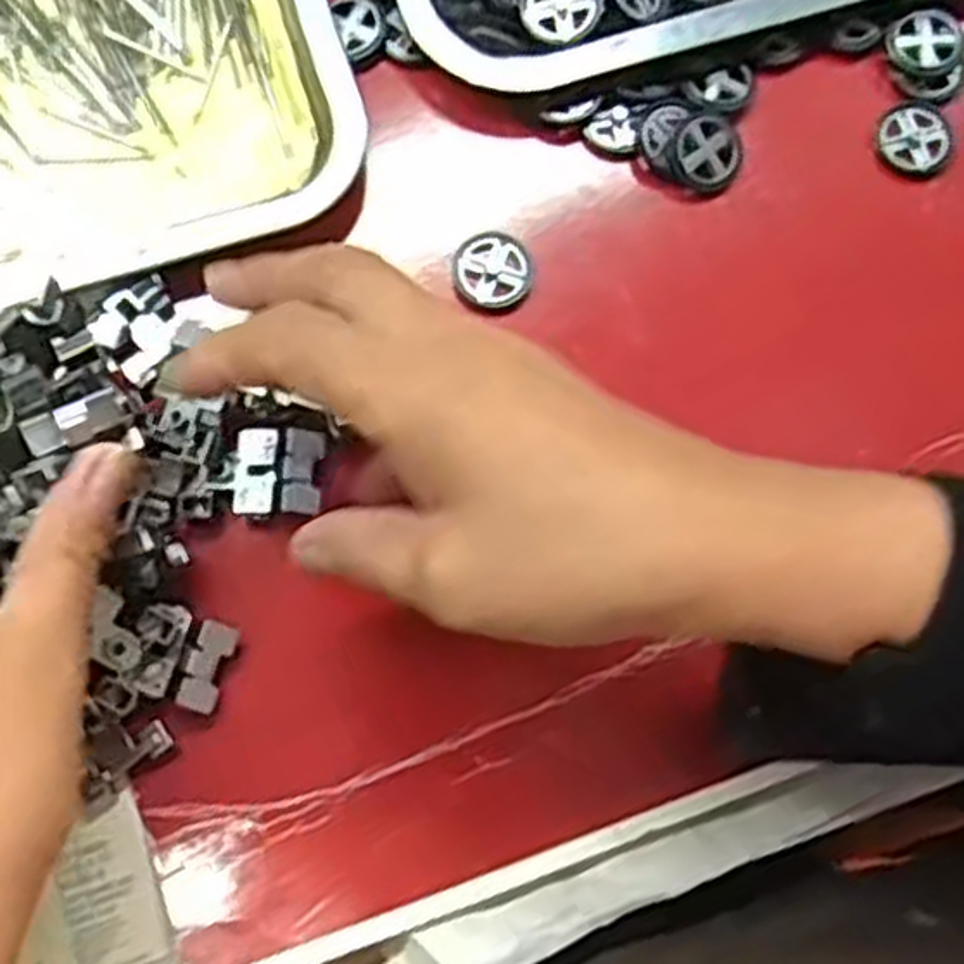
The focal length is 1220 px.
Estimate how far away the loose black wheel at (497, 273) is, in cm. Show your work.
Edges: (492, 230), (492, 316)
True span ≈ 2.9 cm
Span in pixels = 316 − 230 = 86 px
Depth = focal length × true span ÷ span in pixels = 1220 × 2.9 ÷ 86 = 41.1 cm
